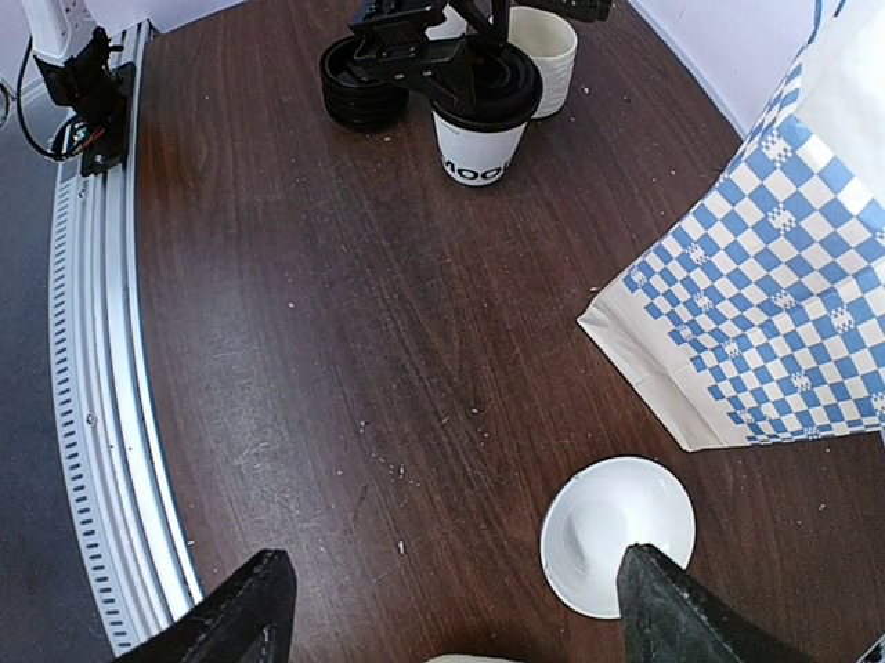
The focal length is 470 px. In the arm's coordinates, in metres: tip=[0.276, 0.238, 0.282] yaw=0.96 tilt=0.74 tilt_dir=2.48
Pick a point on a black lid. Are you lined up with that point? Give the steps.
Black lid: pixel (508, 86)
Going straight down, the gripper lands at: (441, 508)
Error right in the image: about 0.048 m
Error up in the image: about 0.287 m
Image right, in the arm's axes = (cos(yaw), sin(yaw)) = (cos(0.96), sin(0.96)) = (0.574, 0.819)
Image up, in the arm's axes = (-sin(yaw), cos(yaw)) = (-0.819, 0.574)
Move = error right * image right + error up * image up = 0.048 * (0.574, 0.819) + 0.287 * (-0.819, 0.574) = (-0.208, 0.204) m
Target = tip + move = (0.276, 0.238) + (-0.208, 0.204) = (0.068, 0.442) m
Length of the move = sqrt((-0.208)^2 + 0.204^2) = 0.291 m
Lined up (within 0.02 m)? 0.291 >= 0.02, so no
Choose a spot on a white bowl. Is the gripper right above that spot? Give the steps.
White bowl: pixel (622, 503)
Going straight down, the gripper lands at: (441, 508)
Error right in the image: about 0.141 m
Error up in the image: about -0.003 m
Image right, in the arm's axes = (cos(yaw), sin(yaw)) = (cos(0.96), sin(0.96)) = (0.574, 0.819)
Image up, in the arm's axes = (-sin(yaw), cos(yaw)) = (-0.819, 0.574)
Move = error right * image right + error up * image up = 0.141 * (0.574, 0.819) + (-0.003) * (-0.819, 0.574) = (0.083, 0.114) m
Target = tip + move = (0.276, 0.238) + (0.083, 0.114) = (0.359, 0.352) m
Length of the move = sqrt(0.083^2 + 0.114^2) = 0.141 m
Lined up (within 0.02 m)? 0.141 >= 0.02, so no
